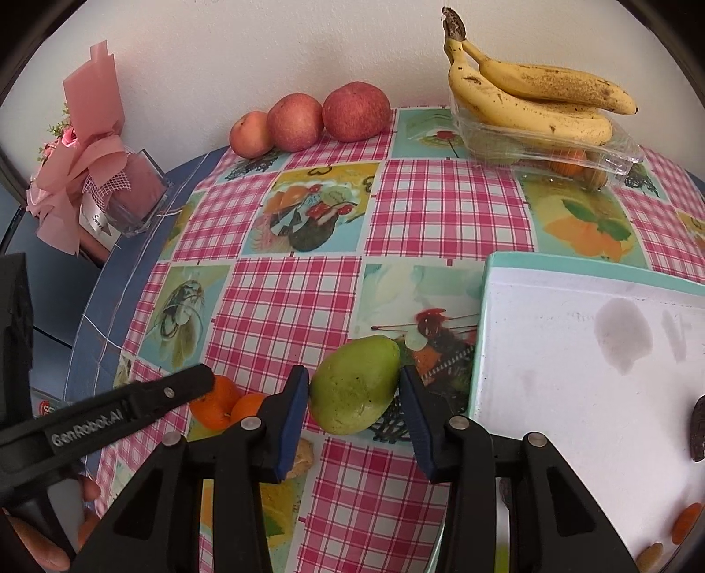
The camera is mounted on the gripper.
[request] Tell me the distance from the viewpoint to the smooth green mango @ (355, 385). Answer in a sentence.
[reply] By my estimate, the smooth green mango @ (355, 385) is 108 millimetres from the camera.
[request] What's the camera's distance to the spot at pixel (243, 98)? Answer in a sentence.
[reply] By my estimate, the spot at pixel (243, 98) is 310 millimetres from the camera.
[request] What is the depth value of the spot at pixel (551, 247)? Answer in a sentence.
[reply] The spot at pixel (551, 247) sits 148 millimetres from the camera.
[request] i need the depth for the spot at pixel (125, 241)
Answer in a sentence.
[reply] By my estimate, the spot at pixel (125, 241) is 383 millimetres from the camera.
